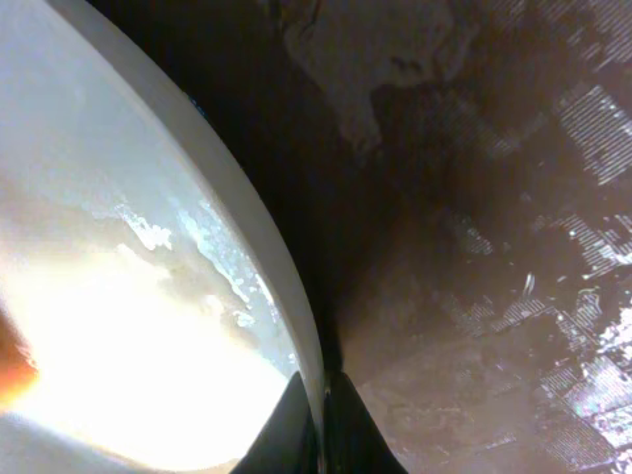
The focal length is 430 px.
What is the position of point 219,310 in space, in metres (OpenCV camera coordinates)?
(-0.026, 0.020, 0.117)

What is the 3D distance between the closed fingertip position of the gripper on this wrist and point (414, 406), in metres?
0.028

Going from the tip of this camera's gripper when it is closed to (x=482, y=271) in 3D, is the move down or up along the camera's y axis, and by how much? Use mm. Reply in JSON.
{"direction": "up", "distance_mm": 28}

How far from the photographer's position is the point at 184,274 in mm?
117

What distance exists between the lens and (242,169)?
0.093m

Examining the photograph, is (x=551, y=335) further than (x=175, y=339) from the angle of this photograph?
No

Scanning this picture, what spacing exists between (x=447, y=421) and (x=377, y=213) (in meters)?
0.059

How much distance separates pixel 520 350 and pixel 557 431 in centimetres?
2.5

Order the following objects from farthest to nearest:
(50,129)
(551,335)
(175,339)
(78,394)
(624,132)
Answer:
(78,394)
(175,339)
(50,129)
(551,335)
(624,132)

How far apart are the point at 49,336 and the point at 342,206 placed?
0.119 metres

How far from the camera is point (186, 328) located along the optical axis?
0.407 feet

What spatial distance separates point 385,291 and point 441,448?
0.165ft

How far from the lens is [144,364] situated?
13.5cm

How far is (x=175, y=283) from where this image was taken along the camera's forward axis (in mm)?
119

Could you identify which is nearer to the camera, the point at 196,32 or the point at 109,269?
the point at 196,32

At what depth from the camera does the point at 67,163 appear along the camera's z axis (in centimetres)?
11.1

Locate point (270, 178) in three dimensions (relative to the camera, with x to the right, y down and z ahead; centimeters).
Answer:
(-0.9, -1.2, 8.9)

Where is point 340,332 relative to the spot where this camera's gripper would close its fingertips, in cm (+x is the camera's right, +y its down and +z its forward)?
(0.5, -1.2, 0.7)

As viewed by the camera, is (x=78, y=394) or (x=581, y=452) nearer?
(x=581, y=452)

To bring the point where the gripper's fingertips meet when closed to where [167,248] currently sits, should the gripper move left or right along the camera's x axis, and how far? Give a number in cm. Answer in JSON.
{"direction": "left", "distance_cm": 4.0}

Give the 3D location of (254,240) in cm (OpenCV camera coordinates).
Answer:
(-1.3, 0.1, 9.2)

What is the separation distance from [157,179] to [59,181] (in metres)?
0.033

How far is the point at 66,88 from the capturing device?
0.323 ft

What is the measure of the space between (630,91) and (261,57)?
0.058m

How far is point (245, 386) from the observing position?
12.2 cm

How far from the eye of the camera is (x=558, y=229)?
0.073 m

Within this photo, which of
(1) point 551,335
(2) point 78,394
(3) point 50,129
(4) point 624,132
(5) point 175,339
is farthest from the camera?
(2) point 78,394
